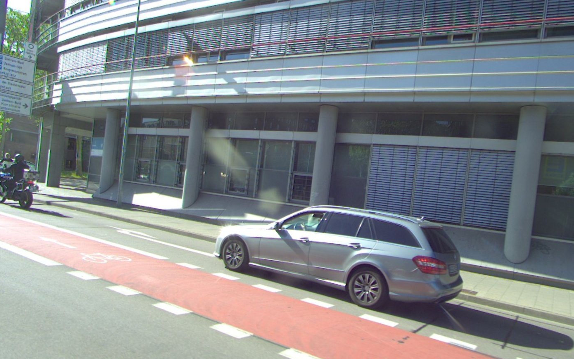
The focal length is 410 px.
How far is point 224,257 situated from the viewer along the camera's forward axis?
8.15m

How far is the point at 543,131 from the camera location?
32.7ft

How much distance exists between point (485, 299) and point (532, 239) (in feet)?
12.5

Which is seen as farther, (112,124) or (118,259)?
(112,124)

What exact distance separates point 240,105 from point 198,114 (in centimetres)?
232

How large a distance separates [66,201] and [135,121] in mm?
4711

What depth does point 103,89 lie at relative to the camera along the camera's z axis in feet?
64.9

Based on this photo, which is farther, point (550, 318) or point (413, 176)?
point (413, 176)

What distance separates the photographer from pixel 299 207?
46.5 feet

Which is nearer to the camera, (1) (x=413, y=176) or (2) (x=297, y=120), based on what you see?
(1) (x=413, y=176)

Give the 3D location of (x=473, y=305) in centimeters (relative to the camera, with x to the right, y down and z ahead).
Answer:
(360, 232, 748)

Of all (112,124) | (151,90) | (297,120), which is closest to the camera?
(297,120)

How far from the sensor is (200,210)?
52.7ft

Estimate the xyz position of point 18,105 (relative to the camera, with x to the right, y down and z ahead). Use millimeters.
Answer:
(-14390, -3763, 23418)

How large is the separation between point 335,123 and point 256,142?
3.99 meters

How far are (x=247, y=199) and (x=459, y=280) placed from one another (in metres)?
10.3

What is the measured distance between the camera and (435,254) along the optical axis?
5.86 metres

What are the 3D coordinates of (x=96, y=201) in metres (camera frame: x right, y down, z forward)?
(-8.89, 1.04, 19.87)

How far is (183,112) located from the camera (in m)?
18.4

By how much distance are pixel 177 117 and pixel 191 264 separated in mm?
11598

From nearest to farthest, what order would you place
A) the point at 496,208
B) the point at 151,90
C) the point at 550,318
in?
the point at 550,318 → the point at 496,208 → the point at 151,90

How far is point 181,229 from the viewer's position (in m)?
13.1

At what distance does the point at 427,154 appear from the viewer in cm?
1202
